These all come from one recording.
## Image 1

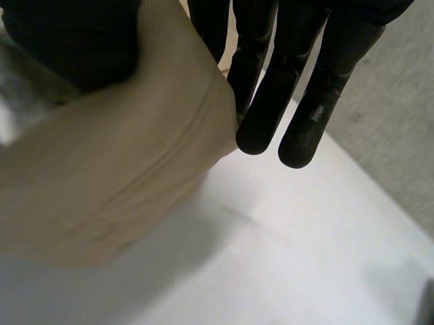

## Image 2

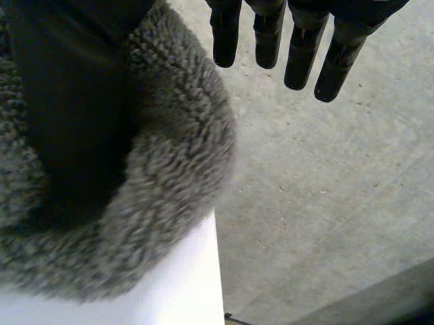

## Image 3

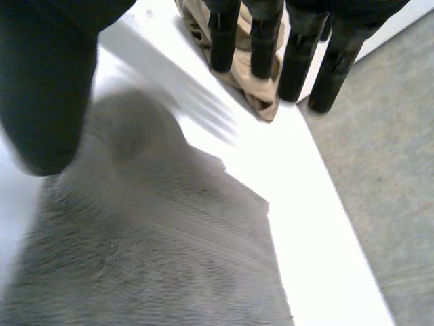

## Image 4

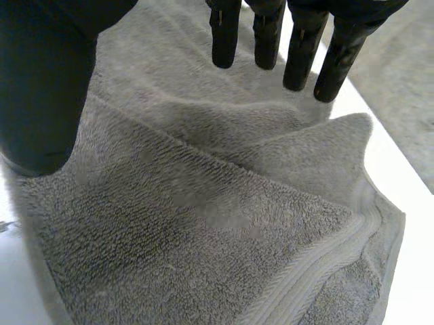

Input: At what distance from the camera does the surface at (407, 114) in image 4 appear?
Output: I'd estimate 0.577 metres.
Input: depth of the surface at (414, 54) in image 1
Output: Depth: 0.537 metres.
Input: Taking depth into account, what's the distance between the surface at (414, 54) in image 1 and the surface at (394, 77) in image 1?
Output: Best guess: 0.052 metres.
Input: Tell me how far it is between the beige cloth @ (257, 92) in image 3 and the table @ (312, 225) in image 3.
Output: That's roughly 0.231 metres.
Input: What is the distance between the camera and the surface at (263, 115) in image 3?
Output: About 0.480 metres.
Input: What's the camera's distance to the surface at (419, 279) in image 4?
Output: 0.338 metres or so.
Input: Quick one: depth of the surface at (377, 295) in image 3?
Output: Maybe 0.508 metres.
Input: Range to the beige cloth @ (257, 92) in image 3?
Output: Somewhere near 0.427 metres.
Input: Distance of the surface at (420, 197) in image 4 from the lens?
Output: Approximately 0.510 metres.
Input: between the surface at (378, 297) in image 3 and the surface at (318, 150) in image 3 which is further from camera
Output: The surface at (318, 150) in image 3 is deeper.
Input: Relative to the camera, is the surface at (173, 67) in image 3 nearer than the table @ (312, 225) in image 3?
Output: yes
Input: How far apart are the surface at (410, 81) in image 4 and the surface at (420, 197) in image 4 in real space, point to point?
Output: Around 0.248 metres.
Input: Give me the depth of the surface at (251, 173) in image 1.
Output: Around 0.286 metres.
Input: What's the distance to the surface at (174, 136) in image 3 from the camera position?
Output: Its depth is about 0.273 metres.
